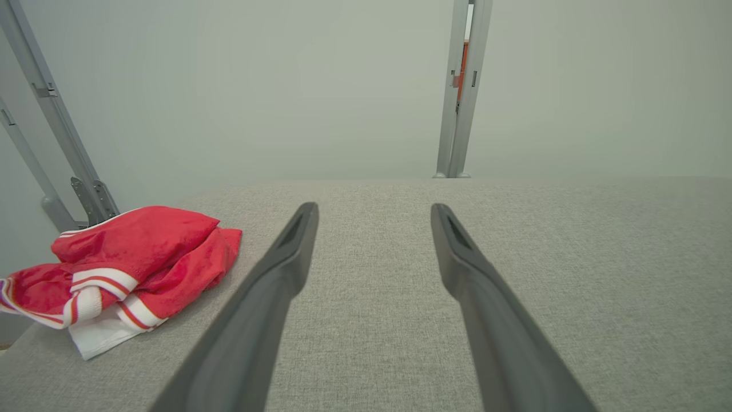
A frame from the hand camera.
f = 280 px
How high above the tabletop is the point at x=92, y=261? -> It's 4.3 cm up.
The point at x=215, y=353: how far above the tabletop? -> Its height is 14.8 cm.
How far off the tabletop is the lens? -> It's 20.1 cm up.
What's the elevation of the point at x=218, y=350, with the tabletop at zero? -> Its height is 14.8 cm.
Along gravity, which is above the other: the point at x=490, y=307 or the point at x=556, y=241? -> The point at x=490, y=307 is higher.
